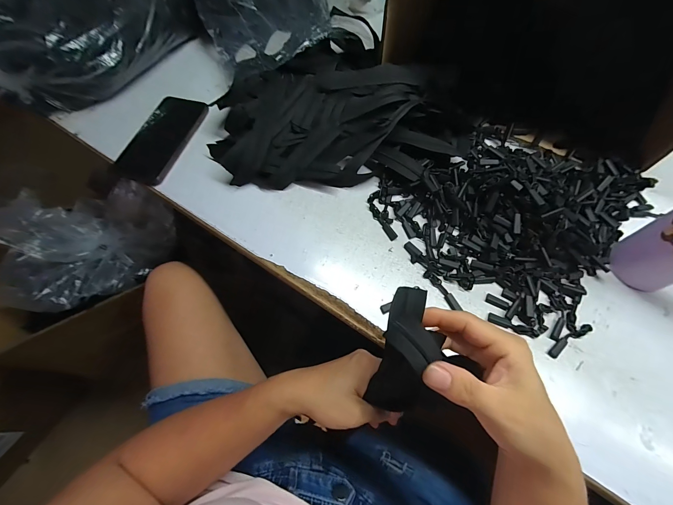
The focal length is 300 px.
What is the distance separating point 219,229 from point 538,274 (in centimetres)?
38.5

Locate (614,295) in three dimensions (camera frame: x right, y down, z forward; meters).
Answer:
(0.314, 0.049, 0.341)

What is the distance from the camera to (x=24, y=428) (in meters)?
0.83

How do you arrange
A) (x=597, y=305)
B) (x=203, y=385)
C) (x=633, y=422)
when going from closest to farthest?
(x=633, y=422)
(x=597, y=305)
(x=203, y=385)

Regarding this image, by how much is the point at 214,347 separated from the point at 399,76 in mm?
477

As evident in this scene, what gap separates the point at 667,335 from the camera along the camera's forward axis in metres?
0.33

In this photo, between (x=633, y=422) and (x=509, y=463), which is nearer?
(x=509, y=463)

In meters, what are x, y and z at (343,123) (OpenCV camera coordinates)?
(0.010, -0.181, 0.422)

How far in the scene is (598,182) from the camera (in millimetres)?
382

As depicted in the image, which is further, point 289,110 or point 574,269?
point 289,110

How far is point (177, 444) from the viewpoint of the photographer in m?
0.27

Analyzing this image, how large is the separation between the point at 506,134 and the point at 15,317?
930 mm

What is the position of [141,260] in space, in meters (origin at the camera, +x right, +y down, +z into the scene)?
(-0.377, 0.016, 0.584)

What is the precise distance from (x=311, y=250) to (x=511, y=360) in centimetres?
23.9

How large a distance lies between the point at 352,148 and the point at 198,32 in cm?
42.1

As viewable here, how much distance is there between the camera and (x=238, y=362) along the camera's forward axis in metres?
0.46

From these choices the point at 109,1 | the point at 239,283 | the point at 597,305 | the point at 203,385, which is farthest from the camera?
the point at 239,283

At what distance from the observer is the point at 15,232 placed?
1.697ft

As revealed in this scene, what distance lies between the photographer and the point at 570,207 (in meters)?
0.37

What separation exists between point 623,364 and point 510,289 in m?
0.13

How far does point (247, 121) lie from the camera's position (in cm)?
41.3

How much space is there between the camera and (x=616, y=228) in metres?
0.38

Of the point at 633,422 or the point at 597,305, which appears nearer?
the point at 633,422
